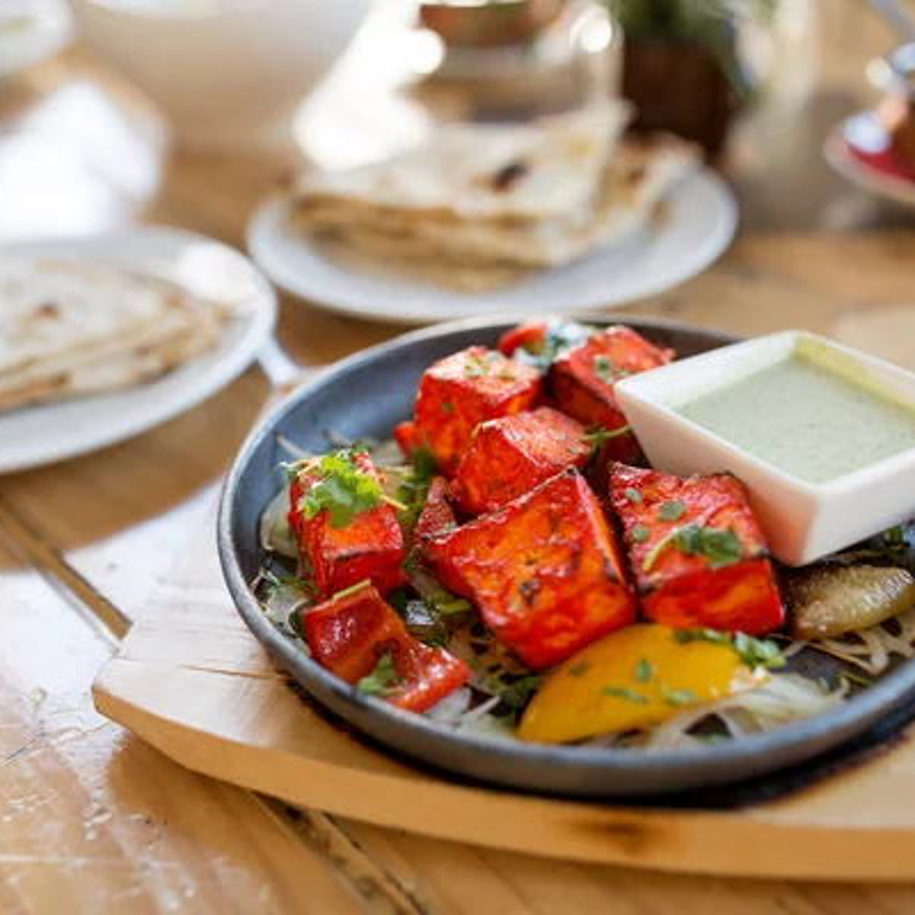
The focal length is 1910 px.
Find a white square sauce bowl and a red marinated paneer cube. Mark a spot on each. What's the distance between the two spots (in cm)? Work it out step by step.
White square sauce bowl: pixel (804, 497), depth ≈ 45.5 cm
Red marinated paneer cube: pixel (540, 570), depth ≈ 45.3 cm
Offset across the image ≈ 6.5 cm
Depth offset = 45.5 − 45.3 = 0.2 cm
Total distance = √(offset across the image² + depth offset²) = √(6.5² + 0.2²) = 6.5 cm
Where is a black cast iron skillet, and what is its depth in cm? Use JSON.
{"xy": [536, 765], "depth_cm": 42.3}
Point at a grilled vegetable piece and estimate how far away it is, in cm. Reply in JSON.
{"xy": [632, 685], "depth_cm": 44.0}
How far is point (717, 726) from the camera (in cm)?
44.4
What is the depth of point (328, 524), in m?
0.478
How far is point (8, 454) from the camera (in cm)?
60.0
